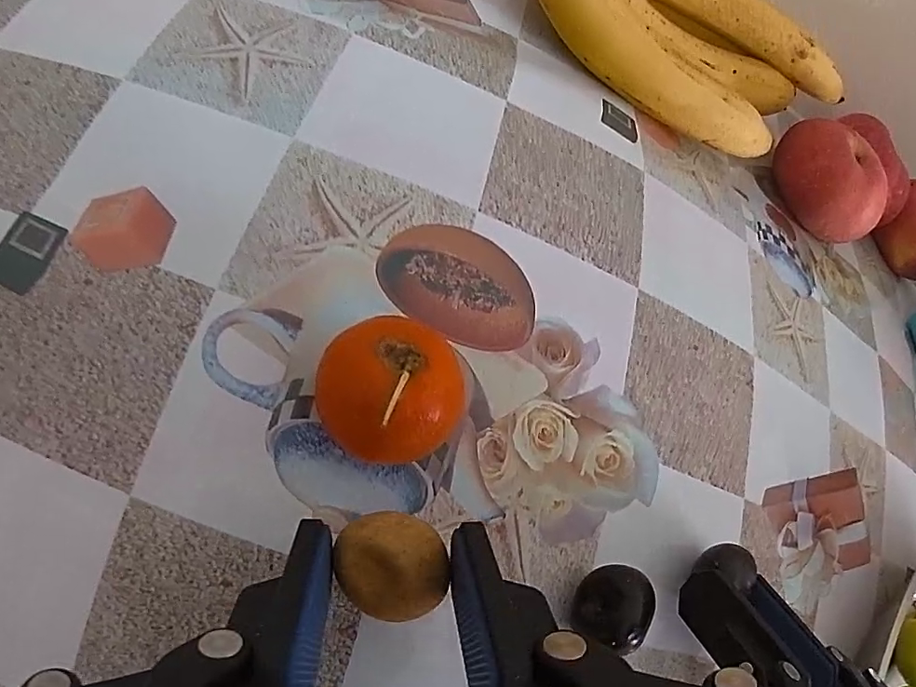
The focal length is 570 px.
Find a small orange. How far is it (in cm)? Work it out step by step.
Pixel: (392, 387)
Endpoints: (315, 389), (465, 389)
Span in the image = 465 - 315 = 150 px
Physical span ≈ 3.6 cm
Depth = focal length * physical span / span in the image = 570 * 3.6 / 150 = 13.7 cm
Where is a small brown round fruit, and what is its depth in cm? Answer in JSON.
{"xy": [392, 568], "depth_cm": 11.6}
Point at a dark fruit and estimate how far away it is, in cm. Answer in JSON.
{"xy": [614, 601], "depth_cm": 13.9}
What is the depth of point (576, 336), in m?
0.181
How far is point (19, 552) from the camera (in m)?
0.119
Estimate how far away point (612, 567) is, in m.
0.145
